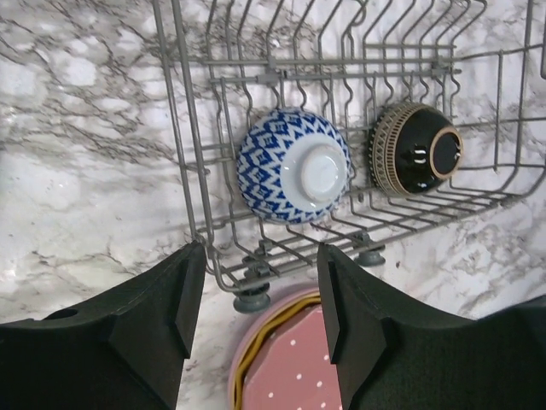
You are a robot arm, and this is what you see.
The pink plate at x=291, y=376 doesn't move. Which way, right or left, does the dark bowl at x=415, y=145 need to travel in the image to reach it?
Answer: left
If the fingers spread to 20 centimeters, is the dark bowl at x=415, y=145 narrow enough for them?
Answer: yep
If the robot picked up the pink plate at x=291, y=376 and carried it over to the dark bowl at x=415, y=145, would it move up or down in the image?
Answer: up
